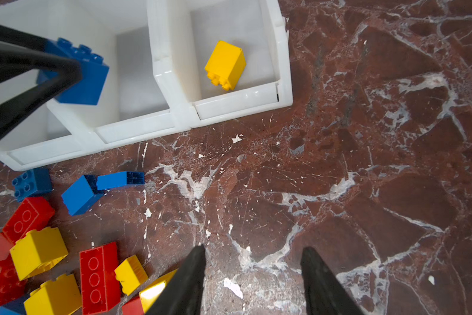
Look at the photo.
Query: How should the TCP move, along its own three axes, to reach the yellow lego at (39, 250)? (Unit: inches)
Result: 9.9 left / 5.2 down / 4.0 forward
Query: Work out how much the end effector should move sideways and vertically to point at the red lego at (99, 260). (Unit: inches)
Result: 6.9 left / 5.4 down
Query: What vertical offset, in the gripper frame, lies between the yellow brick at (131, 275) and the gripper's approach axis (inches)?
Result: 5.8 down
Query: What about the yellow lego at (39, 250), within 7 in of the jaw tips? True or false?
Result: False
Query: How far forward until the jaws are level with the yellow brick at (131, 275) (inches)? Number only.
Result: 3.2
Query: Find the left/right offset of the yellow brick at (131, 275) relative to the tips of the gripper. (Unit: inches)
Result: 5.3 left
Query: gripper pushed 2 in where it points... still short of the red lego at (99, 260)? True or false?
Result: True
